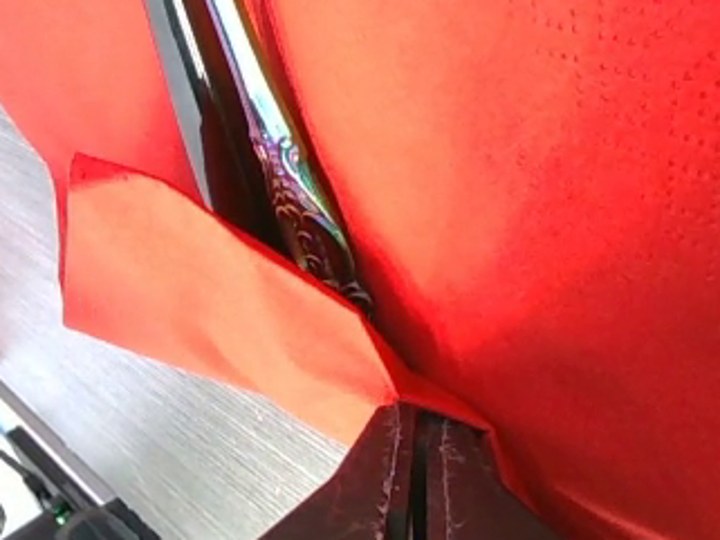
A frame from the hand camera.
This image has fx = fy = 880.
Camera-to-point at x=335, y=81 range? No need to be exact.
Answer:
Approximately 12cm
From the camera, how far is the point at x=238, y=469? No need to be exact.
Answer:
Approximately 26cm
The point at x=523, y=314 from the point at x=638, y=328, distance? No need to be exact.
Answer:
Approximately 2cm
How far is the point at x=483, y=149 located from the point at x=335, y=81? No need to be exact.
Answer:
Approximately 3cm
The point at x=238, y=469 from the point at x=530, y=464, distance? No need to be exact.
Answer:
Approximately 15cm
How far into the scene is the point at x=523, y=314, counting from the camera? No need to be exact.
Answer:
Approximately 12cm
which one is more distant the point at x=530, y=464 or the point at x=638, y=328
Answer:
The point at x=530, y=464
